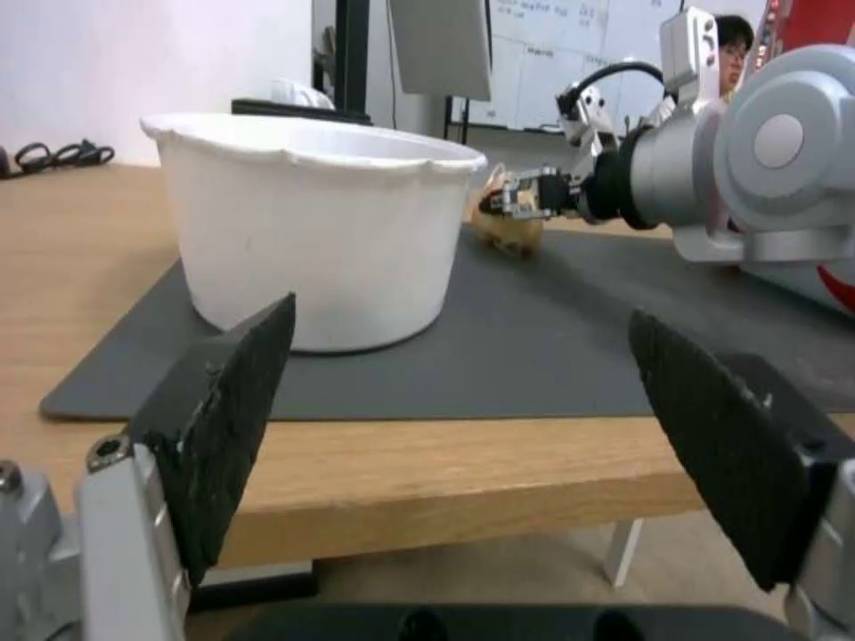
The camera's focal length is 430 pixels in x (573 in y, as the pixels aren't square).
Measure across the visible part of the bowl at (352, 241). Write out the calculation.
True span ≈ 18.3 cm
Opposite edges: (174, 217), (454, 255)
Span in the image = √((454 − 174)² + (255 − 217)²) = 283 px
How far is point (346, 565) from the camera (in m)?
1.135
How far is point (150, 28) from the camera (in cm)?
67.1
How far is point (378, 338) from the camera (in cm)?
29.8
